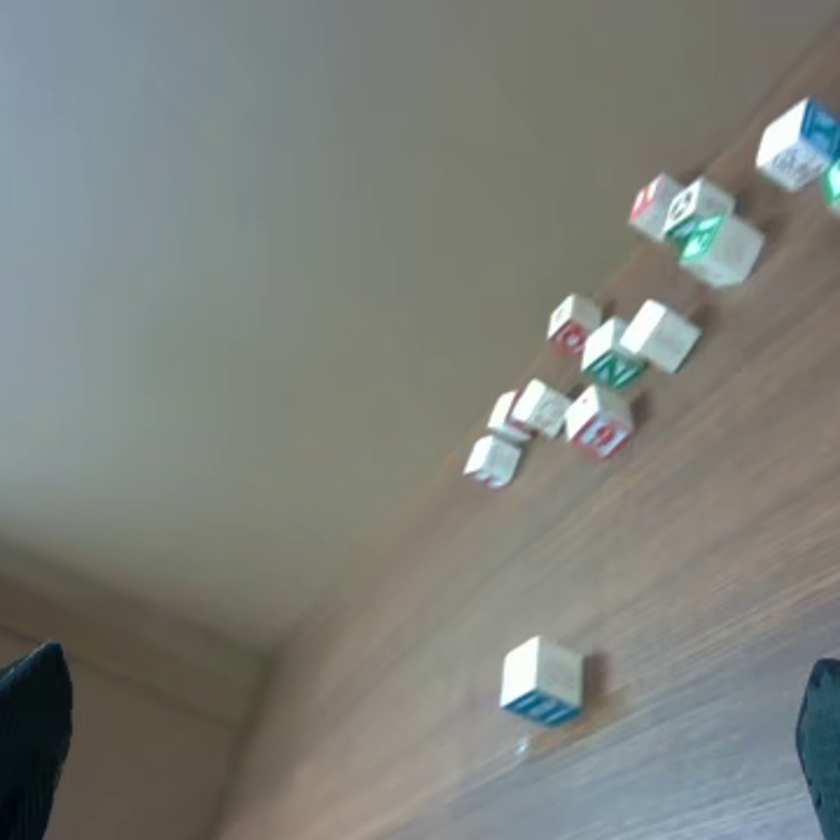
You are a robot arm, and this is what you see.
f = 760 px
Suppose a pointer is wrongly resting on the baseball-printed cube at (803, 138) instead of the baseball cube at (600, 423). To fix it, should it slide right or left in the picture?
left
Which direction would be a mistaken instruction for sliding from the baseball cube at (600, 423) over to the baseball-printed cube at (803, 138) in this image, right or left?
left
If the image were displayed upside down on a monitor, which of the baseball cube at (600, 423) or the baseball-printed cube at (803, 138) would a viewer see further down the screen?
the baseball-printed cube
